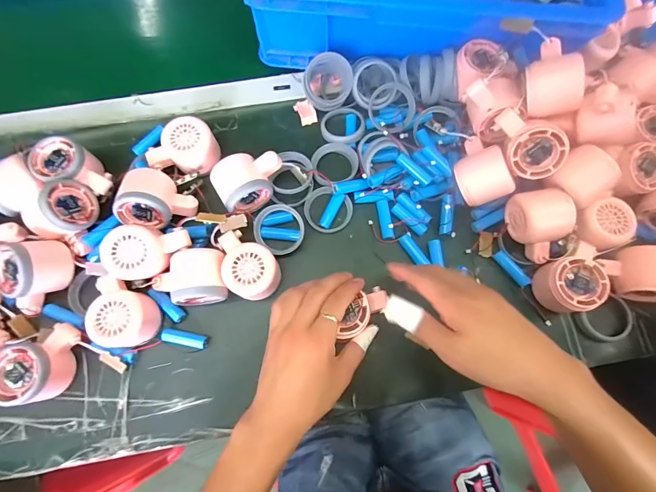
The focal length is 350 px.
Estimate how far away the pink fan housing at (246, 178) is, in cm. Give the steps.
Edges: (212, 168), (281, 167)
True span ~ 8.4 cm
Span in pixels = sqrt((281 - 212)**2 + (168 - 167)**2) = 69 px
Depth = focal length * true span / span in pixels = 350 * 8.4 / 69 = 42.6 cm
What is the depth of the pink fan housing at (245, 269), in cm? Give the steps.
Edges: (239, 231), (239, 296)
True span ~ 7.4 cm
Span in pixels = 296 - 231 = 65 px
Depth = focal length * true span / span in pixels = 350 * 7.4 / 65 = 39.8 cm
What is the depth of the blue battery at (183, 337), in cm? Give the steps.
Edges: (159, 333), (207, 343)
True span ~ 5.5 cm
Span in pixels = sqrt((207 - 159)**2 + (343 - 333)**2) = 49 px
Depth = focal length * true span / span in pixels = 350 * 5.5 / 49 = 39.3 cm
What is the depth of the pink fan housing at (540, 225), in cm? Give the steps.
Edges: (544, 188), (544, 262)
True span ~ 8.4 cm
Span in pixels = 262 - 188 = 74 px
Depth = focal length * true span / span in pixels = 350 * 8.4 / 74 = 39.7 cm
